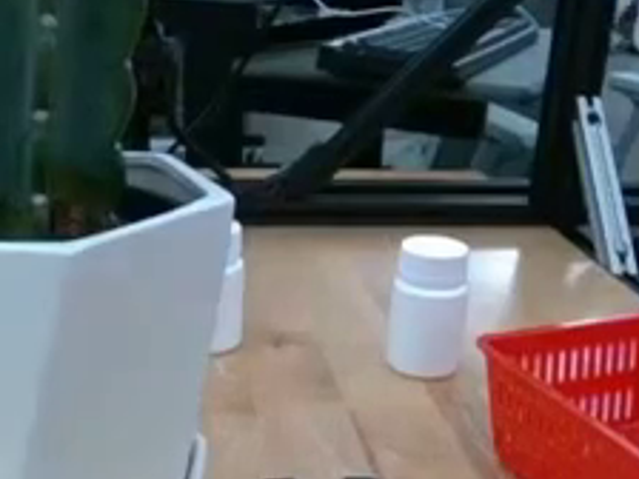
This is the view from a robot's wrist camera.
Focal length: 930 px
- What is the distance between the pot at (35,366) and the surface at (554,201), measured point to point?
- 59.9 cm
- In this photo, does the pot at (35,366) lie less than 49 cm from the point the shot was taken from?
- yes
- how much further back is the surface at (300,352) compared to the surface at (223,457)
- 11.5 cm
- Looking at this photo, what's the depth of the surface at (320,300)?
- 60.7 cm
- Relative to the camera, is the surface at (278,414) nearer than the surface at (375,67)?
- yes
